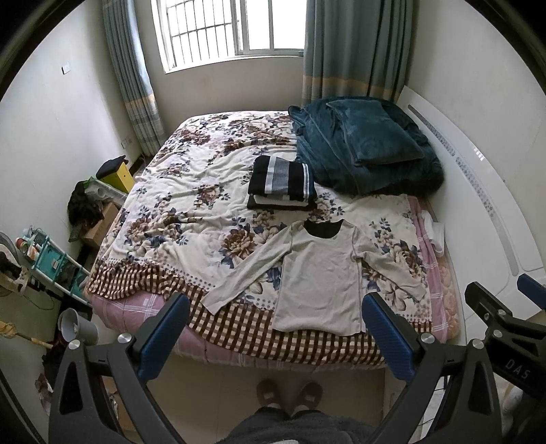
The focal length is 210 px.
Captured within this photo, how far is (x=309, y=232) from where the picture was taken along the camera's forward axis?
88.3cm

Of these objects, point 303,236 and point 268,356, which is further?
point 303,236

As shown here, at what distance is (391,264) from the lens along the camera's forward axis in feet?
2.529

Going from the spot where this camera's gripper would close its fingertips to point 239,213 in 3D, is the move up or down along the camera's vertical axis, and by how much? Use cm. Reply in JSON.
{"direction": "up", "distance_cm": 11.8}

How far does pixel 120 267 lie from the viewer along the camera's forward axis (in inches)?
30.33

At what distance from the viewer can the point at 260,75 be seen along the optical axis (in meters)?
1.474

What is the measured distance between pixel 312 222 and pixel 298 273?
0.254 metres

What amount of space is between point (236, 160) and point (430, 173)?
43.76 inches

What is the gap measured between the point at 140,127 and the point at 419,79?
269.8 centimetres

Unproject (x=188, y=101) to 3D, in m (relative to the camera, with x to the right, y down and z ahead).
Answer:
(-0.888, -1.326, 1.706)

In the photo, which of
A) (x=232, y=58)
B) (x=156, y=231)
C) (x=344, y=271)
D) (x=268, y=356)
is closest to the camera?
(x=268, y=356)

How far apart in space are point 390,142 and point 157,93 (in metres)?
2.199

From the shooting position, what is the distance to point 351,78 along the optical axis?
131.8 cm

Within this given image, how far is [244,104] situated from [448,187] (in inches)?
71.27

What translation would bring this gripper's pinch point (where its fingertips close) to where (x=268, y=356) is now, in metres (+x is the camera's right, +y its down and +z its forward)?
(-0.023, 0.377, 0.476)

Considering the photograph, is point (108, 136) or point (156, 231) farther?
point (108, 136)

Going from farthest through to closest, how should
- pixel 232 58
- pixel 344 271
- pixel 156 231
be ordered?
pixel 232 58 → pixel 156 231 → pixel 344 271

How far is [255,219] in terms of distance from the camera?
3.021ft

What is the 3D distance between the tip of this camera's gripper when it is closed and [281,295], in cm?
61.6

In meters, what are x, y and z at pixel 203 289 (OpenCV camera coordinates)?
(-0.265, 0.213, 0.727)

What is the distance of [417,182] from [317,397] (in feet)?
4.195

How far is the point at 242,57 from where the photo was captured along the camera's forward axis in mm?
1347

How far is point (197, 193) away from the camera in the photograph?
101.9 centimetres

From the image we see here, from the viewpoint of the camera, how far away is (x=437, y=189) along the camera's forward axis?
36.20 inches

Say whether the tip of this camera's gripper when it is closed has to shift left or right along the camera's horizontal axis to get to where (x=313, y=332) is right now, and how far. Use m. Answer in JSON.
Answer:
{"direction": "right", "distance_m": 0.131}

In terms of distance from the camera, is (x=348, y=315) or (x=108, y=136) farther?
(x=108, y=136)

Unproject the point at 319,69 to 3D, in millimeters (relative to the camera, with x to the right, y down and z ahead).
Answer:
(364, -1310, 1293)
